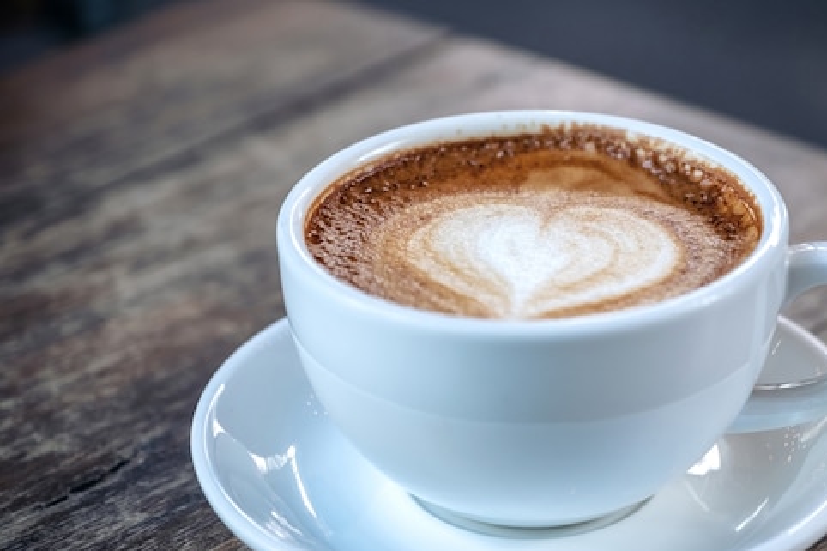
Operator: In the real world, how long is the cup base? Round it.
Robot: approximately 5 cm
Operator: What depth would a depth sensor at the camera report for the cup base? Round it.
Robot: approximately 42 cm
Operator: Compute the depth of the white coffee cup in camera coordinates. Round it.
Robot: approximately 38 cm
